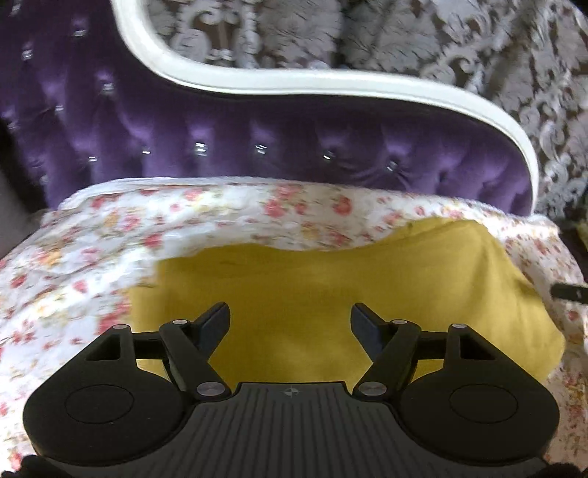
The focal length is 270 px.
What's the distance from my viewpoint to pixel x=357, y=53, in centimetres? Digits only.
34.4
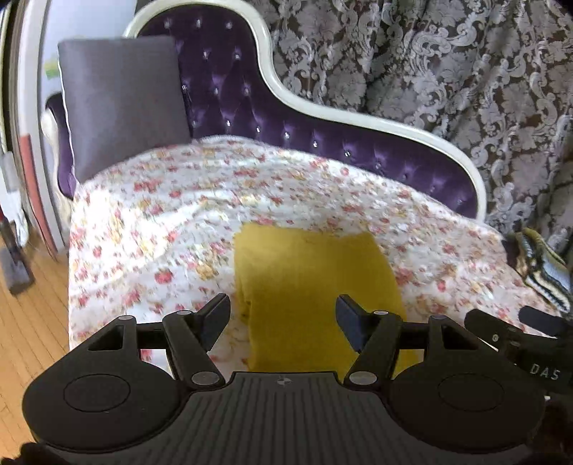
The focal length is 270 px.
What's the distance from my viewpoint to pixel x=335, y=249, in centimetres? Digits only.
37.0
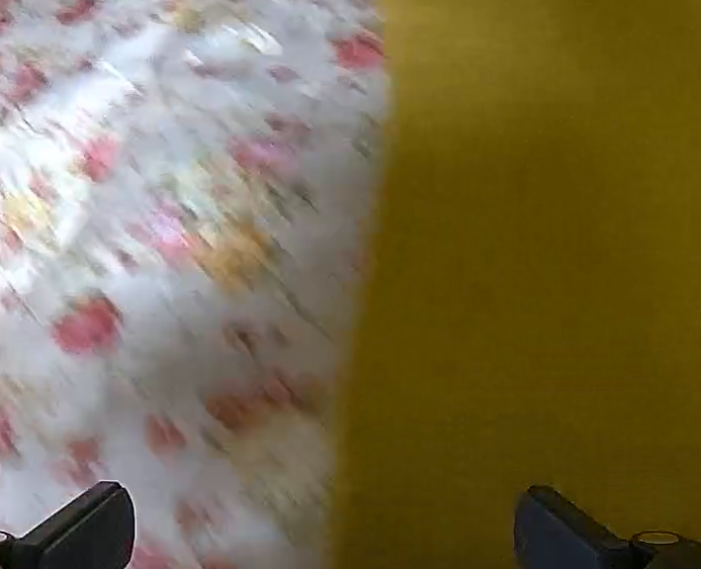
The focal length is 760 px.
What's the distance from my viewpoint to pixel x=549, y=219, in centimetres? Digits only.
24.7
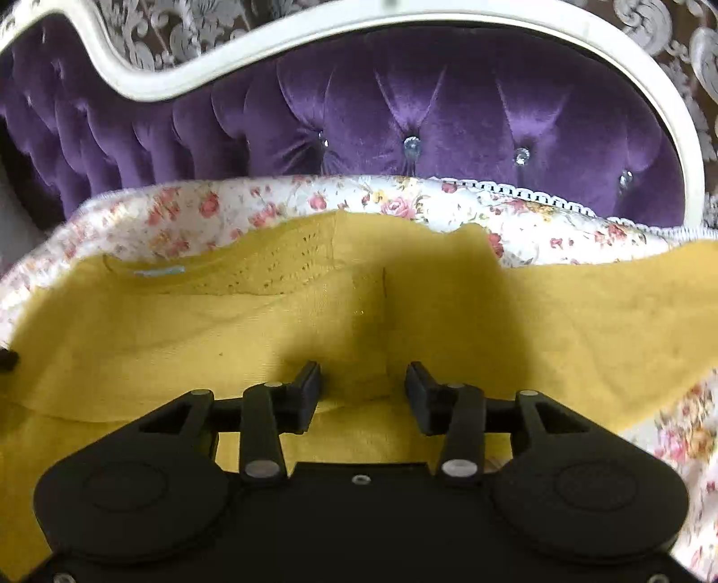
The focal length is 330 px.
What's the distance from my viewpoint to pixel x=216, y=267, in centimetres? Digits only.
23.2
